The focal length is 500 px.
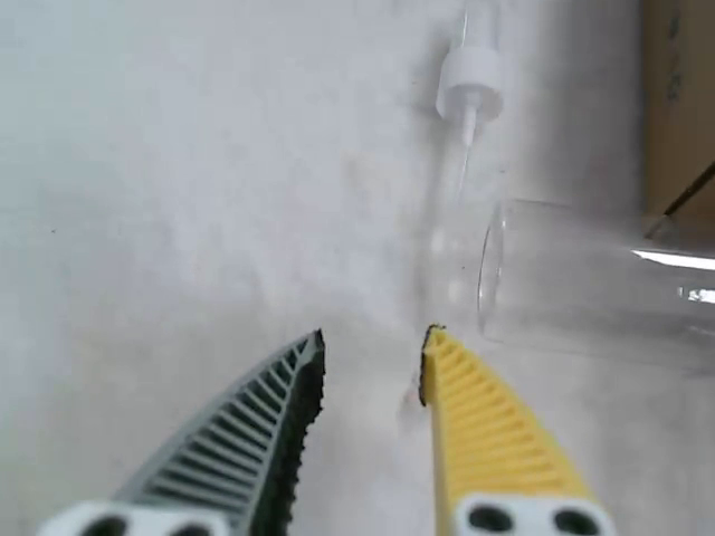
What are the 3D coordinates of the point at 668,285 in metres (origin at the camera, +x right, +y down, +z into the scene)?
(0.096, 0.005, 0.158)

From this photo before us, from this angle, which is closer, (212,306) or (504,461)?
(504,461)

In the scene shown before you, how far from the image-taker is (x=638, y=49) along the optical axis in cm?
18.3

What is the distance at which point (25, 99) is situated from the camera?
218 mm

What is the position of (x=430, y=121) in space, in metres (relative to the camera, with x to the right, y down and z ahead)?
(0.026, -0.055, 0.187)

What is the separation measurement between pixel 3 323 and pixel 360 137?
148 millimetres

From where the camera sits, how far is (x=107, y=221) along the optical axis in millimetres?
192

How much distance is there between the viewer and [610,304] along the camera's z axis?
0.159 metres

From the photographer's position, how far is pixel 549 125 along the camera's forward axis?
0.179 m

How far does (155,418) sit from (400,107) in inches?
5.49

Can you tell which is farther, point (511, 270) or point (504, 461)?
point (511, 270)

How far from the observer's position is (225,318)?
0.174m

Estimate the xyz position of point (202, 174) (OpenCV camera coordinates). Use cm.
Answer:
(-6.0, -3.6, 19.3)

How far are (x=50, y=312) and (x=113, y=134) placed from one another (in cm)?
7.4

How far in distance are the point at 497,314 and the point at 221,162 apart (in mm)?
116

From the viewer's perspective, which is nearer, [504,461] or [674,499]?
[504,461]

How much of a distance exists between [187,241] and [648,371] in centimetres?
15.9

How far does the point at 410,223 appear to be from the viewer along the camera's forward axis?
6.91 inches

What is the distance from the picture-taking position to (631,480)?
144 mm

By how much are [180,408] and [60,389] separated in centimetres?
4.5

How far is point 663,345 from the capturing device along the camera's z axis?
153mm
